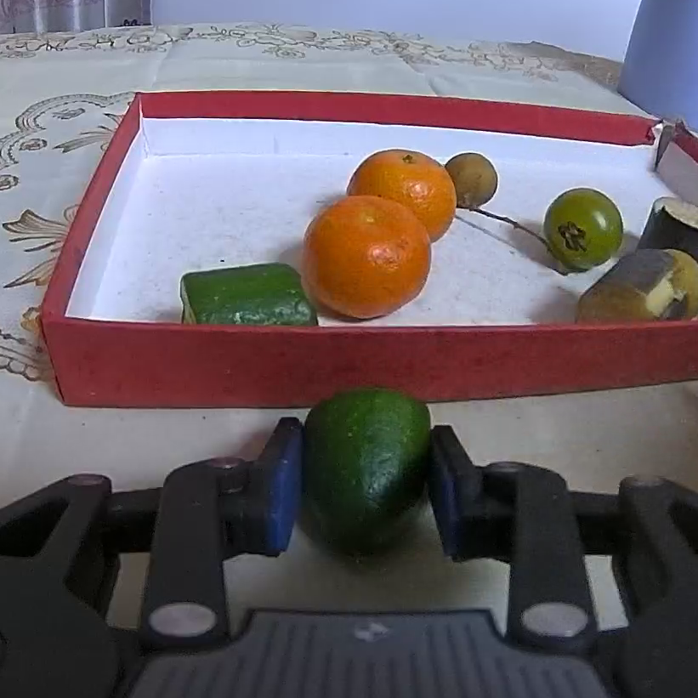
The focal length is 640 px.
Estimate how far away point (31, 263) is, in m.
0.23
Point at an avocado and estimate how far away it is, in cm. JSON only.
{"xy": [366, 442], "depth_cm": 13.6}
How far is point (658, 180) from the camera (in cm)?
36.2
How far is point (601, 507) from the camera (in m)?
0.10
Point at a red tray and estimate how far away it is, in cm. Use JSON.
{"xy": [177, 146], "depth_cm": 31.2}
